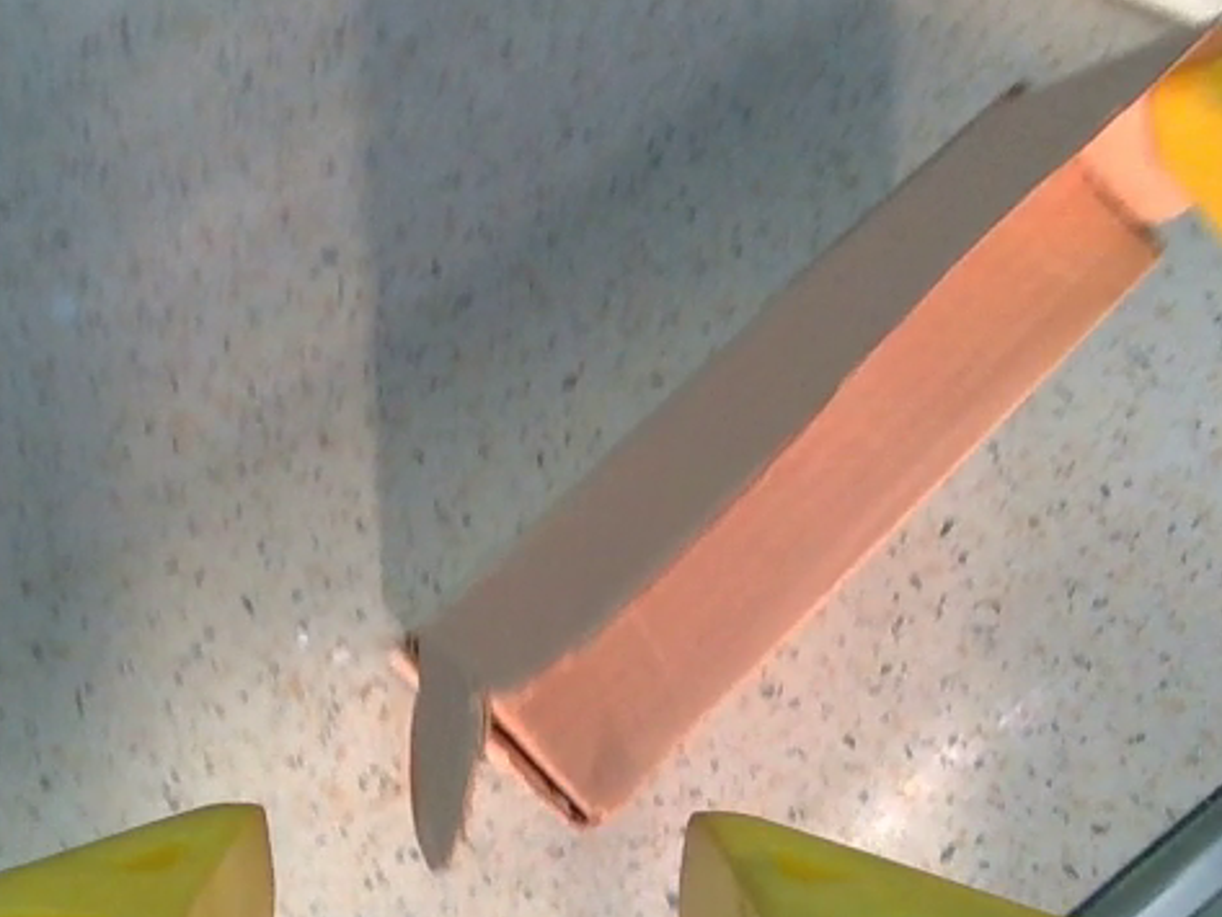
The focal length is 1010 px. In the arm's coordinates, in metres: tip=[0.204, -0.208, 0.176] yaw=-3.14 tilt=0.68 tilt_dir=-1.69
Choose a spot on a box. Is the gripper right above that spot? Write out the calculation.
Box: pixel (799, 497)
Spot straight below the gripper: (417, 759)
Gap right in the image ≈ 0.059 m
Gap up in the image ≈ 0.048 m
Image right, in the arm's axes = (cos(yaw), sin(yaw)) = (cos(-3.14), sin(-3.14)) = (-1.000, -0.002)
Image up, in the arm's axes = (-sin(yaw), cos(yaw)) = (0.002, -1.000)
Move = gap right × image right + gap up × image up = 0.059 × (-1.000, -0.002) + 0.048 × (0.002, -1.000) = (-0.059, -0.048) m
Goal = tip + move = (0.204, -0.208) + (-0.059, -0.048) = (0.145, -0.256) m
Length of the move = √((-0.059)² + (-0.048)²) = 0.076 m
Lined up (within 0.02 m)? 0.076 ≥ 0.02, so no
